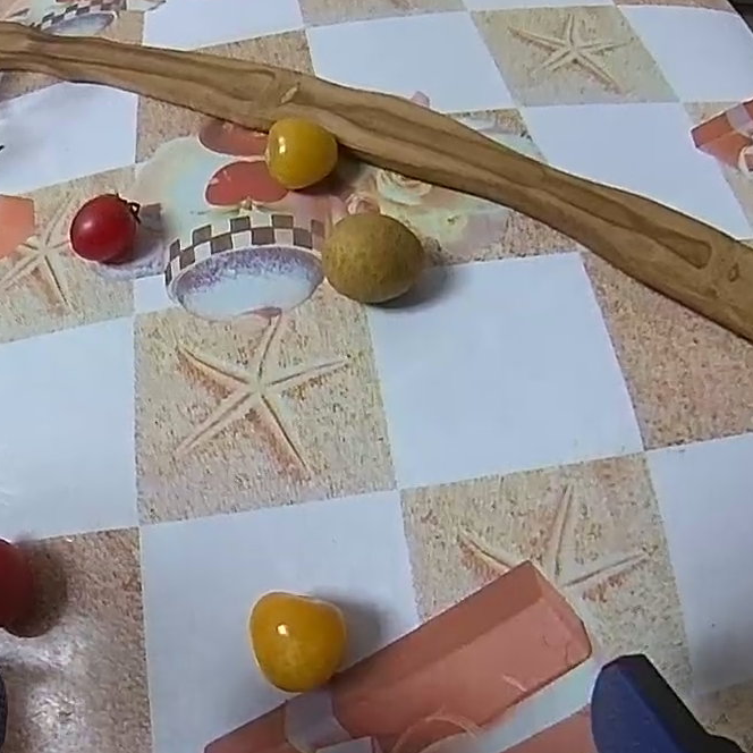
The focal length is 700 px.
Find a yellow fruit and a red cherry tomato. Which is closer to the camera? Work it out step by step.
Yellow fruit: pixel (297, 634), depth: about 14.3 cm
Red cherry tomato: pixel (101, 230), depth: about 19.4 cm
Comparison: 14.3 < 19.4
Answer: yellow fruit
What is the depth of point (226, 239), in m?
0.203
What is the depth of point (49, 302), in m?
0.204
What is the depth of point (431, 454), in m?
0.173
